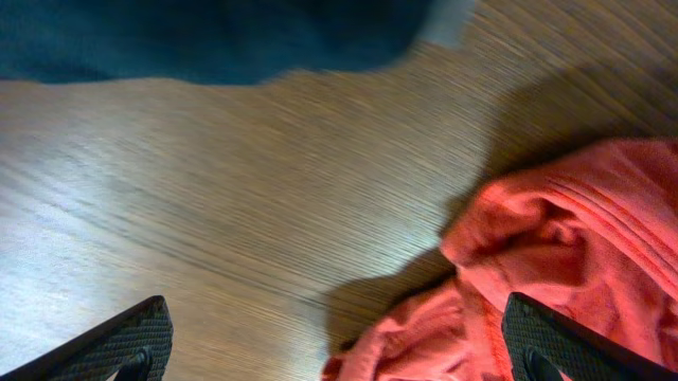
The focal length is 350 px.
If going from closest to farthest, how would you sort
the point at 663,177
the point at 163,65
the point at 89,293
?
1. the point at 163,65
2. the point at 663,177
3. the point at 89,293

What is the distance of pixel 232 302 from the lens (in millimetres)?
200

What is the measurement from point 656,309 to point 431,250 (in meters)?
0.09

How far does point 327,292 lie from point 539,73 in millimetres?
148

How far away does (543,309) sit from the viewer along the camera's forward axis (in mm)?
80

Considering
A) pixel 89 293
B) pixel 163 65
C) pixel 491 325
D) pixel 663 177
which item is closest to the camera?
pixel 163 65

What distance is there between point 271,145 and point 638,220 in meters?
0.14

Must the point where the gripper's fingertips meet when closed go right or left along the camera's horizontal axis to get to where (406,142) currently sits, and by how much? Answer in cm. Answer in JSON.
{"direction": "right", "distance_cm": 3.0}

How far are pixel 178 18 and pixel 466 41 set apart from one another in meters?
0.10

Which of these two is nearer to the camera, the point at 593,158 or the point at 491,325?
the point at 593,158

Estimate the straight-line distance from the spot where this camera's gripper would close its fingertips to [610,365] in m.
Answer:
0.06

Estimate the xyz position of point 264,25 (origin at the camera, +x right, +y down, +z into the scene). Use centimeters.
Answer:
(-1.5, -3.4, 6.9)

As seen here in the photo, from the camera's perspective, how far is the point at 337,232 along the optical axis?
174 mm

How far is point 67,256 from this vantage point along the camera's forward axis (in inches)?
7.32

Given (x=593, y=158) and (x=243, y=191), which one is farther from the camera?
(x=243, y=191)

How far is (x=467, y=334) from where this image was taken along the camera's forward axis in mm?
170

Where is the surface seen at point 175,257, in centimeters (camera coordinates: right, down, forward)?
(-8.9, 3.6, 18.5)

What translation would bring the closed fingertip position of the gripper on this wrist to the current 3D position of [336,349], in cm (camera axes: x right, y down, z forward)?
(-0.1, 6.8, 12.4)

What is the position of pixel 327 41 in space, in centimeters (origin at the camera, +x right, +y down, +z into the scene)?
(-0.3, -3.2, 7.4)

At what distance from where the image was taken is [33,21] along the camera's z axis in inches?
2.55

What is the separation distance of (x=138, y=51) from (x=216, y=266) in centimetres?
13.9

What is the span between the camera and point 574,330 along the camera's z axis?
7.0 cm

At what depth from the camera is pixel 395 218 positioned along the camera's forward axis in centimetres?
17.0

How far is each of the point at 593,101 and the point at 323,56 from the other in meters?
0.12

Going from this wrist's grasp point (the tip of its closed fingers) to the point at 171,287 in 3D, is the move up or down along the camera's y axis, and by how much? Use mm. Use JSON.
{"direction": "down", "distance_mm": 21}

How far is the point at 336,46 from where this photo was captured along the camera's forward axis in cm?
7.5
